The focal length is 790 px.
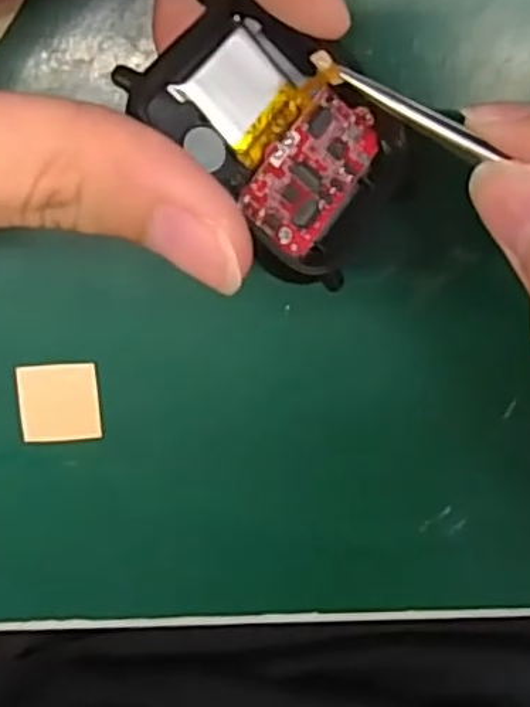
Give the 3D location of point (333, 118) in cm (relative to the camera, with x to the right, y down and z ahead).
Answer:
(1.2, -4.1, 13.4)

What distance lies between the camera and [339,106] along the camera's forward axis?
13.4 centimetres

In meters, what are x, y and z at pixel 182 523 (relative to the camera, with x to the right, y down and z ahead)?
(-0.017, 0.034, 0.170)

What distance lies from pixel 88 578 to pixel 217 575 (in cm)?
2.6

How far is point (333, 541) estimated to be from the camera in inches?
6.81

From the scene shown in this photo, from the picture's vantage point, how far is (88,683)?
35.9cm

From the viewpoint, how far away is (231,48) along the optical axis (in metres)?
0.124

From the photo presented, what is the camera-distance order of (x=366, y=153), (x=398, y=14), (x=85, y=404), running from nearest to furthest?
(x=366, y=153) < (x=85, y=404) < (x=398, y=14)

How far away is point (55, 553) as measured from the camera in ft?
0.559

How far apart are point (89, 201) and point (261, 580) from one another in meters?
0.096

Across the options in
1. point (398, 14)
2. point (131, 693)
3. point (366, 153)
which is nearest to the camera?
point (366, 153)

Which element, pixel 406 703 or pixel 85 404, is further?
pixel 406 703

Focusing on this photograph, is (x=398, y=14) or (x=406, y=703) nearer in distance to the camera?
(x=398, y=14)

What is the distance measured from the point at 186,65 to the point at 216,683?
304 millimetres

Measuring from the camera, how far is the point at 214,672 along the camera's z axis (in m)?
0.366

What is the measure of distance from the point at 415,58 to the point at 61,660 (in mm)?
288

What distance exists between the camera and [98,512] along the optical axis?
168 mm

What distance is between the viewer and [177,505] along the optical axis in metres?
0.169

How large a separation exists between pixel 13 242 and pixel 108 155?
53 millimetres

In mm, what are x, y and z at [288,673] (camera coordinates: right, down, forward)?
(11, 136, 369)

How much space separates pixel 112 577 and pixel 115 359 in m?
0.045

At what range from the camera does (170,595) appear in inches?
6.83

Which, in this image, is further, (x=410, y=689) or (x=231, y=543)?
(x=410, y=689)
